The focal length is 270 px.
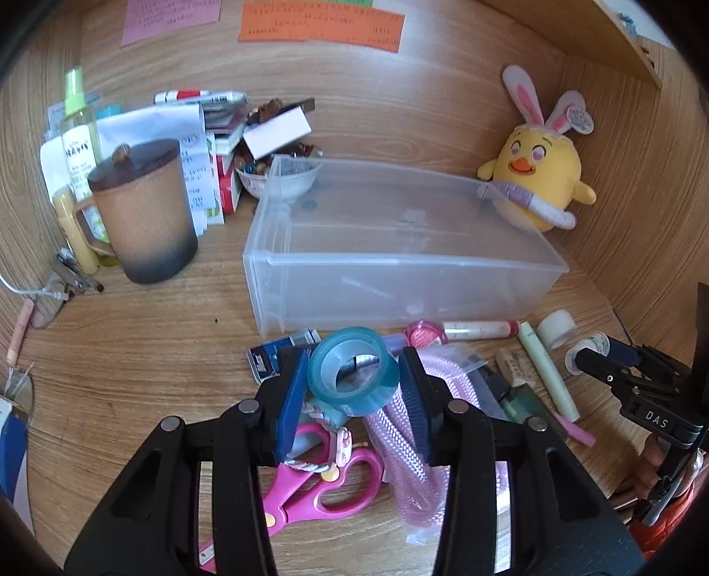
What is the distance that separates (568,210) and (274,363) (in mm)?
493

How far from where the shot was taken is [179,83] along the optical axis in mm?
222

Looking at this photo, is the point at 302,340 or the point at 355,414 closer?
the point at 355,414

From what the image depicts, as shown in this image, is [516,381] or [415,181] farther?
[415,181]

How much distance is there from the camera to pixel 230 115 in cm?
22.1

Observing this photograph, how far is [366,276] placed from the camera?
0.161 meters

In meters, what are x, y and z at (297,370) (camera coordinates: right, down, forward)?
(-0.021, 0.031, 0.096)

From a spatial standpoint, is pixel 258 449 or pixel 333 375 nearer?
pixel 258 449

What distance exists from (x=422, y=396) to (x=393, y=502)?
98 millimetres

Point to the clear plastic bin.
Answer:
(398, 248)

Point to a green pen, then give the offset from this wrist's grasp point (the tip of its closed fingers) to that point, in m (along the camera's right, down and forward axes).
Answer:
(550, 371), offset (0.168, 0.038, 0.050)

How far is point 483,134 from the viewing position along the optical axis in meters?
0.372

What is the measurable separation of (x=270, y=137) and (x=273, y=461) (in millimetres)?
296

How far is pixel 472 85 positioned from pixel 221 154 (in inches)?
14.59

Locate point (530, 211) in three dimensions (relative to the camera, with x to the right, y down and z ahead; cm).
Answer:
(24.5, -10.5, 31.3)

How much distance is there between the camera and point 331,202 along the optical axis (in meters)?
0.294

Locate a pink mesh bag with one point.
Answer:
(411, 444)

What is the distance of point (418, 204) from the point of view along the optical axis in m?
0.305

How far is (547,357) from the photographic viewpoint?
0.190 meters

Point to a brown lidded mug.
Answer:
(141, 212)

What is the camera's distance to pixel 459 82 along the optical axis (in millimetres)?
303
